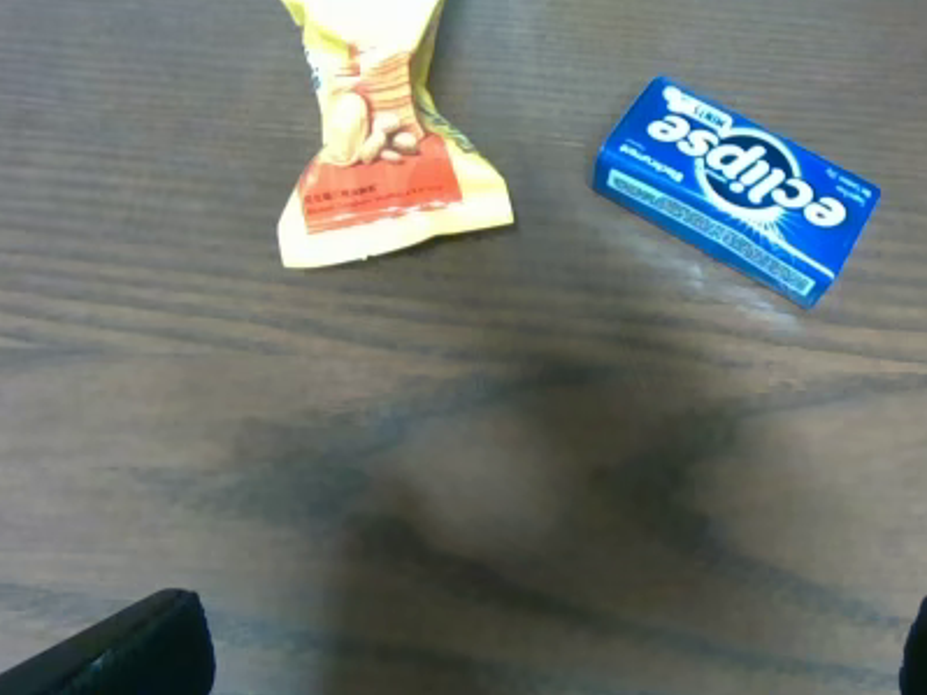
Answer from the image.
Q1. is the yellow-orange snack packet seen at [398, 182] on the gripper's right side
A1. No

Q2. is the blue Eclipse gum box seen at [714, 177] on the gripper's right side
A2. Yes

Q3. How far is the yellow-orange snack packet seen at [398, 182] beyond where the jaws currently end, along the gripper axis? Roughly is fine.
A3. ~14 cm

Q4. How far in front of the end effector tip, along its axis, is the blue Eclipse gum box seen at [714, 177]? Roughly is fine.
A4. ~15 cm

